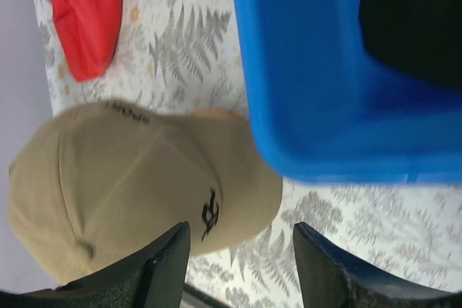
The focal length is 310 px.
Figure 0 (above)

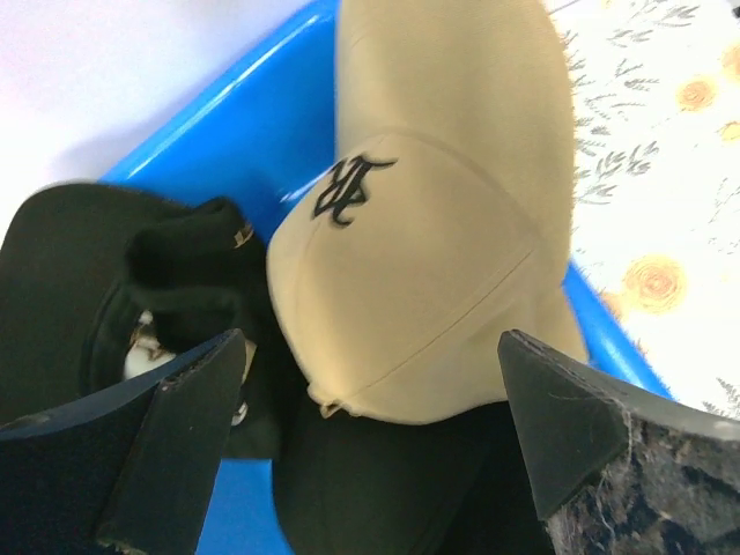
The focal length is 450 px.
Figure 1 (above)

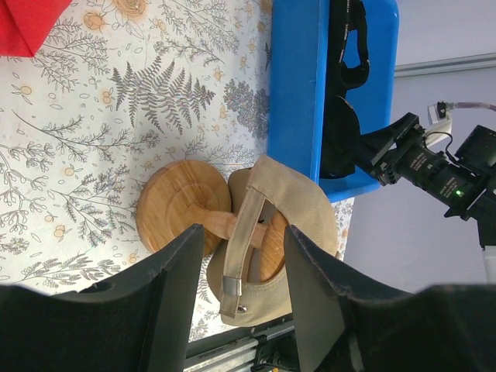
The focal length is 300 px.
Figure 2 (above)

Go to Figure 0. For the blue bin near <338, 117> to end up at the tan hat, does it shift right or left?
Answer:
left
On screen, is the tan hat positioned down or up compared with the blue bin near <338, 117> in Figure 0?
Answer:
down
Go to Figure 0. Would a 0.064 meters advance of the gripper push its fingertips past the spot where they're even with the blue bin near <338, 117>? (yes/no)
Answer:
no
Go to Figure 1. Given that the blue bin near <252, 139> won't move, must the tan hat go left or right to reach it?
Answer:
left
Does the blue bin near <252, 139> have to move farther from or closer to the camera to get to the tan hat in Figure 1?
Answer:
closer
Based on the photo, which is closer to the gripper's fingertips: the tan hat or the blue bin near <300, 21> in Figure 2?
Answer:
tan hat
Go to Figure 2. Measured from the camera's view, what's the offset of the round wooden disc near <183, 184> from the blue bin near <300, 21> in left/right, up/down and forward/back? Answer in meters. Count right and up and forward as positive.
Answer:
[-0.172, -0.260, -0.056]
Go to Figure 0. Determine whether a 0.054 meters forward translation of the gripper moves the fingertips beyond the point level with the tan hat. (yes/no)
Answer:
no
